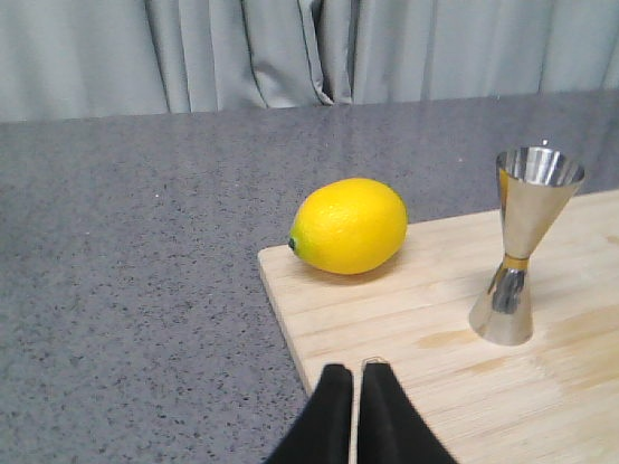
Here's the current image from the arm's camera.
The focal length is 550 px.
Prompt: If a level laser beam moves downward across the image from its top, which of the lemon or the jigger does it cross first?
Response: The lemon

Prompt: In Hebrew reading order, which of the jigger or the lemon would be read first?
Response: The jigger

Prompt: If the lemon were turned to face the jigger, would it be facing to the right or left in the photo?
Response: Right

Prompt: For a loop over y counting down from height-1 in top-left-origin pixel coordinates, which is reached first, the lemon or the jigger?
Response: The jigger

